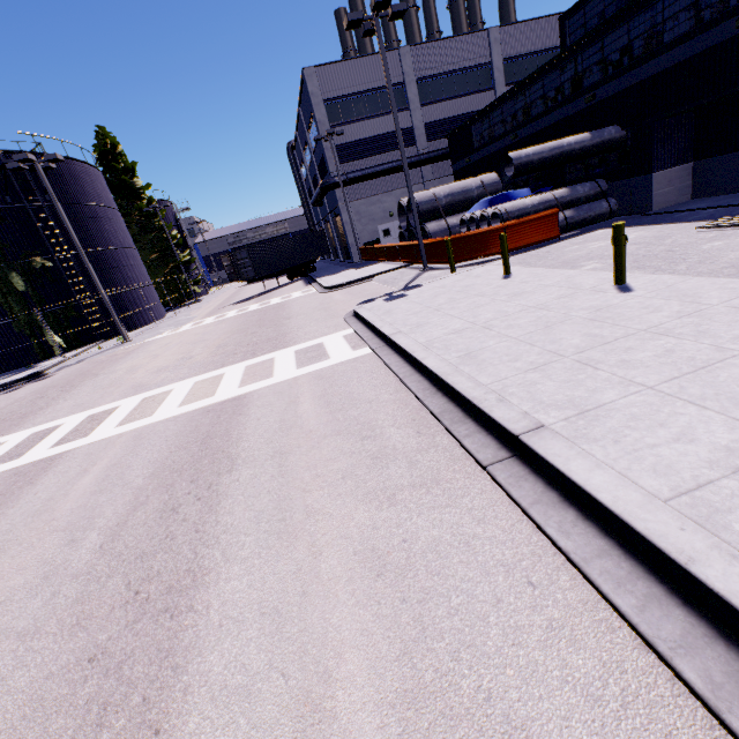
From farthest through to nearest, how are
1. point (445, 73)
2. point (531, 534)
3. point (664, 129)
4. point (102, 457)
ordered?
point (445, 73)
point (664, 129)
point (102, 457)
point (531, 534)

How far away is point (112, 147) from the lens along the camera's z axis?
36.2 metres

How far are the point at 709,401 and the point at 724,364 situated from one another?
0.86m

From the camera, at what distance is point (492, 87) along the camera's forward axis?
32.3m

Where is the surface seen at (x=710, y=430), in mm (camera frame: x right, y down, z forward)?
(2924, 519, 3166)

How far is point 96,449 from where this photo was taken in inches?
286

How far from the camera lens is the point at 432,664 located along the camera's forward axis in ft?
7.57

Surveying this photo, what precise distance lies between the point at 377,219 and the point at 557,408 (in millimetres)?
32524

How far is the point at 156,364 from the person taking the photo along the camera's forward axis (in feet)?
45.7

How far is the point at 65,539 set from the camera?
4641 mm

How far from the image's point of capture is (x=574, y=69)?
57.4 feet

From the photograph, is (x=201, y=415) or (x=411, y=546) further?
(x=201, y=415)

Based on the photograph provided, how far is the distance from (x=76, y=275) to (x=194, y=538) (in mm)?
28657

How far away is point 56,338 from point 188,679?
27492 mm

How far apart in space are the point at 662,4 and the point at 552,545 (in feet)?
66.1

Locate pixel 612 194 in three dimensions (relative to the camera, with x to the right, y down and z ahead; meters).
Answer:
(11.49, -8.27, 17.47)

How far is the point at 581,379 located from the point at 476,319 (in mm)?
3579

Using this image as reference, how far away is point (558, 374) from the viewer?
4734mm

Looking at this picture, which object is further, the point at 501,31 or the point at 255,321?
the point at 501,31

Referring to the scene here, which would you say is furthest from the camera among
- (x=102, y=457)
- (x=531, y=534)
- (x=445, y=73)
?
(x=445, y=73)

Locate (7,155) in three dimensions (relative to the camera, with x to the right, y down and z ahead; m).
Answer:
(-21.69, -12.83, 22.14)

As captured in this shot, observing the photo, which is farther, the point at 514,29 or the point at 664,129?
the point at 514,29

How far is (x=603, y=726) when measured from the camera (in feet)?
6.09
